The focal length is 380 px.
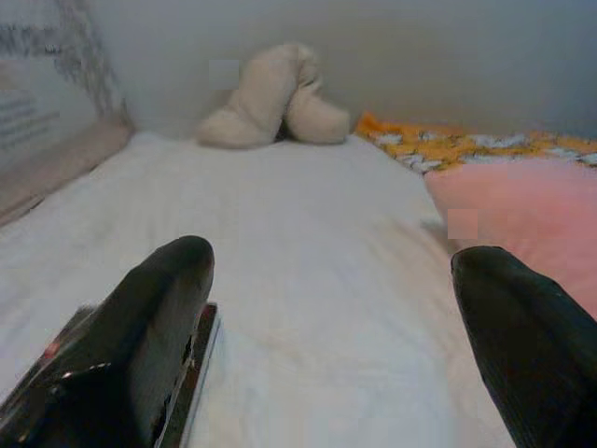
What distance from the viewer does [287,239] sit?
600 mm

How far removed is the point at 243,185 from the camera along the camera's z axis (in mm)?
827

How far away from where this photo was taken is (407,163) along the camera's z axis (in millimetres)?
1000

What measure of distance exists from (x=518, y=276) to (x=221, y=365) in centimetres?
32.4

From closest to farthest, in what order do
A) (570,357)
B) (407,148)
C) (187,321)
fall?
(570,357), (187,321), (407,148)

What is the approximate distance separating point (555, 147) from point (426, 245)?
928mm

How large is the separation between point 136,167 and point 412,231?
2.246 feet

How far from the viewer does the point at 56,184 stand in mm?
798

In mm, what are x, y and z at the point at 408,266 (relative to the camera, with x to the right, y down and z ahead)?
(148, 58, 529)

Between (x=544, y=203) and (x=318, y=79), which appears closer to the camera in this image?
(x=544, y=203)

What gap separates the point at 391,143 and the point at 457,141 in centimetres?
23.6

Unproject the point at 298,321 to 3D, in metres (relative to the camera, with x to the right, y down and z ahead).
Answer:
(-0.004, 0.106, 0.419)

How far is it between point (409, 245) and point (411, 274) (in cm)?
8.7

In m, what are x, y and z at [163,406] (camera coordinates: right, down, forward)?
(-0.026, 0.034, 0.072)

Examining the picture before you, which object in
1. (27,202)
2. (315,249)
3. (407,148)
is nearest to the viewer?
(315,249)

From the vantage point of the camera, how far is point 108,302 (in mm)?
69

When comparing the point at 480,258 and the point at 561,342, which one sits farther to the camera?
the point at 480,258

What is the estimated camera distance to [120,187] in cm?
81.2

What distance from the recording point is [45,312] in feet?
1.38

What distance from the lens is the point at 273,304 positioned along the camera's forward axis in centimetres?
44.5

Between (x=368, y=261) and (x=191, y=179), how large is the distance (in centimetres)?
48.8

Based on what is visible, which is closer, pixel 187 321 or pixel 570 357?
pixel 570 357

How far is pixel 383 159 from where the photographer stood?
103.8cm
